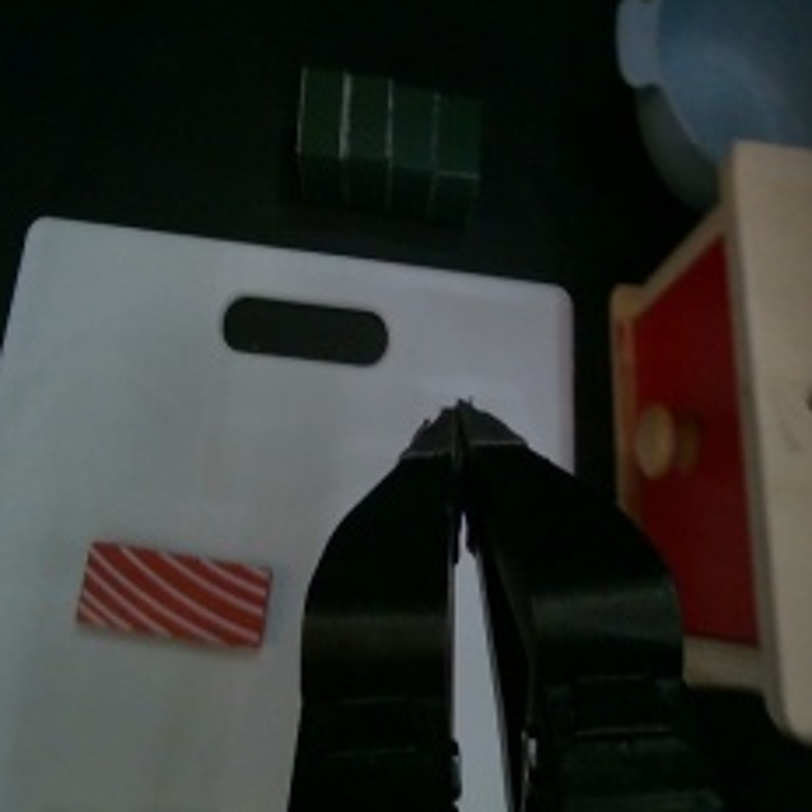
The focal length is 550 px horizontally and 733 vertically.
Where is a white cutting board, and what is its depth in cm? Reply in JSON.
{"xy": [194, 379], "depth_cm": 24.8}
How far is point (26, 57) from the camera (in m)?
0.273
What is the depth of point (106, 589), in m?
0.215
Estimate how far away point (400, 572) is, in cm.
7.8
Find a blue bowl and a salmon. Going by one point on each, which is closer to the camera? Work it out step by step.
Blue bowl: at (754, 43), depth ≈ 28.5 cm
Salmon: at (180, 596), depth ≈ 21.8 cm
Compare the depths: 21.8 < 28.5
Closer: salmon
